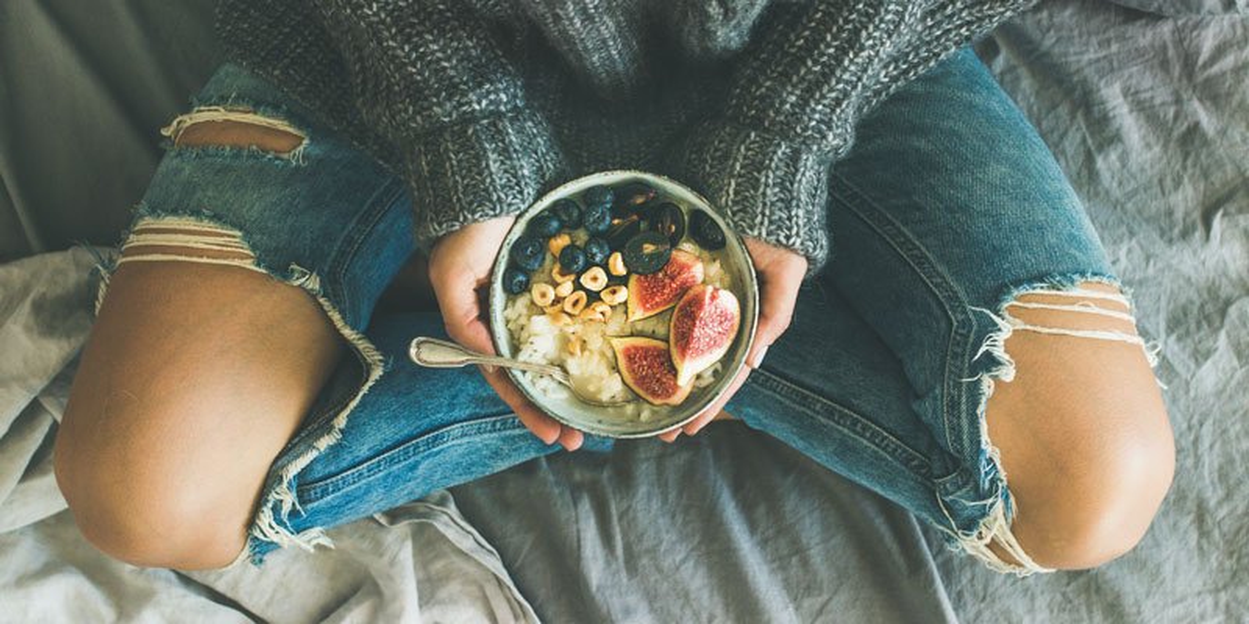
I want to know how far the ripped blue jeans @ column 815, row 386 is from the sliced fig @ column 701, row 329. [meters] Number only.

0.180

Please, the length of the sliced fig @ column 701, row 329 in meters? Number only.

0.058

In the real world, how wide is the sliced fig @ column 701, row 329 in meters? Number only.

0.036

What does the breakfast bowl @ column 623, row 301 measure across in meters? Number only.

0.153

Which lies at the greater depth: the ripped blue jeans @ column 815, row 386 or the sliced fig @ column 701, row 329?

ripped blue jeans

